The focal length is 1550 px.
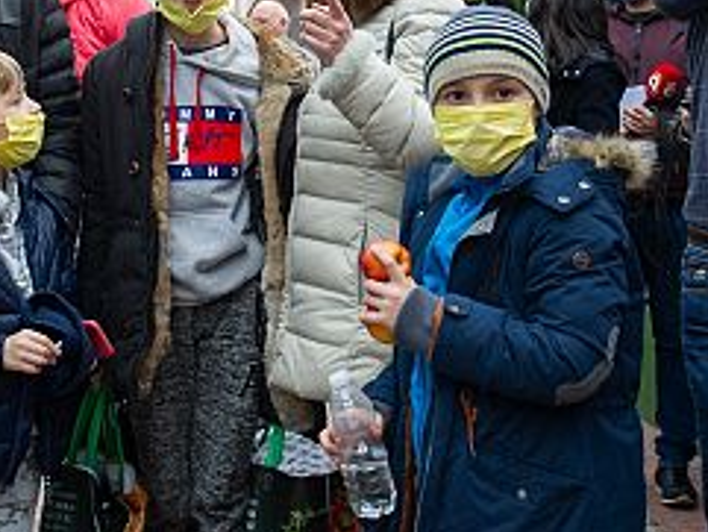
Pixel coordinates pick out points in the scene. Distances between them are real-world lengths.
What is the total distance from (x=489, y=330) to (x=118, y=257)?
126 centimetres

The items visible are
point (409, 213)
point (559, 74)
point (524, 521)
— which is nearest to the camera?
point (524, 521)

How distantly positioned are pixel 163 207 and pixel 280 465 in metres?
0.68

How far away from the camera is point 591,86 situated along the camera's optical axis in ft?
18.1

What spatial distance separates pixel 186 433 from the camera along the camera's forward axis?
3.84 meters

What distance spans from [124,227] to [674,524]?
2906mm

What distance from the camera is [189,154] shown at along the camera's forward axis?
3782 mm

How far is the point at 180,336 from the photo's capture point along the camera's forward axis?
3780mm

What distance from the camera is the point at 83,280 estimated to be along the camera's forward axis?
381cm

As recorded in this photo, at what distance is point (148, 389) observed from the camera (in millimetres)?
3741

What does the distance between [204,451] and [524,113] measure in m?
1.36

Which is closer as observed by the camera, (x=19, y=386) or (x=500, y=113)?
(x=500, y=113)

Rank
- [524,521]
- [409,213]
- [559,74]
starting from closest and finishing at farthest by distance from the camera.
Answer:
[524,521] → [409,213] → [559,74]

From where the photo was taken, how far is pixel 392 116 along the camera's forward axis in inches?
131

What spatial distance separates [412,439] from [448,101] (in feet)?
2.21

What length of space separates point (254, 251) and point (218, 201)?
152 millimetres

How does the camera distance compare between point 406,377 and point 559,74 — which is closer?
point 406,377

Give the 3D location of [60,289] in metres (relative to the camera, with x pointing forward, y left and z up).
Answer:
(3.71, 0.70, -0.05)

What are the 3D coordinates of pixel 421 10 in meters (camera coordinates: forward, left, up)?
(3.52, -0.16, 0.59)

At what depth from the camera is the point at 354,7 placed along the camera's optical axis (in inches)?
142

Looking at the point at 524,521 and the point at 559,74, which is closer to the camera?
the point at 524,521

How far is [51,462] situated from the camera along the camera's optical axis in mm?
3717

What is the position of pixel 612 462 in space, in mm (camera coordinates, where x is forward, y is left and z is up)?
(2856, -472, -357)
